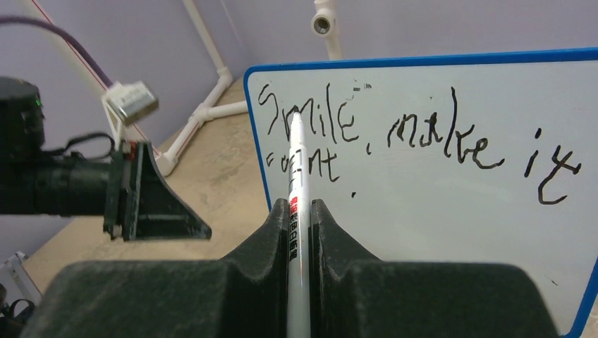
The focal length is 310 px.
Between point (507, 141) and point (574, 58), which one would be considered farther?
point (507, 141)

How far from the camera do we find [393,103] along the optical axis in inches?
8.90

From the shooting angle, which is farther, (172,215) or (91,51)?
(91,51)

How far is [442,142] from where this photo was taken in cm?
21.6

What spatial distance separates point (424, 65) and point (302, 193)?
0.425ft

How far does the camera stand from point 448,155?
218mm

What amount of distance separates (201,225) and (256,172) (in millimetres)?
213

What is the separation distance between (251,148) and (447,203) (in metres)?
0.431

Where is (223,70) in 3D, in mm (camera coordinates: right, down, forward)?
(-229, -293, 863)

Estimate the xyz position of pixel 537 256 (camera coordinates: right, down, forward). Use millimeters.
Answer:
(161, 58, 209)

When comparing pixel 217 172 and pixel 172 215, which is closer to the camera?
pixel 172 215

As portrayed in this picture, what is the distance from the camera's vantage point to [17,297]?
499mm

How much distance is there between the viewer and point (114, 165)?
28.6 cm

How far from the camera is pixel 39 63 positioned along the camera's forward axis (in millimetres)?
560

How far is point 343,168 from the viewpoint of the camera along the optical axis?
0.281 metres

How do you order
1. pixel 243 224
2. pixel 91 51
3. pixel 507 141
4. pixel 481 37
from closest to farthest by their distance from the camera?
1. pixel 507 141
2. pixel 243 224
3. pixel 481 37
4. pixel 91 51

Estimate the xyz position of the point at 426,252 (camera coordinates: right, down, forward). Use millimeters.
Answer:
(106, 68, 264)

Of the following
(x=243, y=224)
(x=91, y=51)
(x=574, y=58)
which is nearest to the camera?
(x=574, y=58)

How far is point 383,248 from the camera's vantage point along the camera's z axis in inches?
11.49

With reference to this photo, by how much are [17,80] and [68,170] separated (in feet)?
0.269

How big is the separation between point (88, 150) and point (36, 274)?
0.259 m

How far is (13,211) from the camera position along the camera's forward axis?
265mm

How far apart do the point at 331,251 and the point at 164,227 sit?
0.918ft
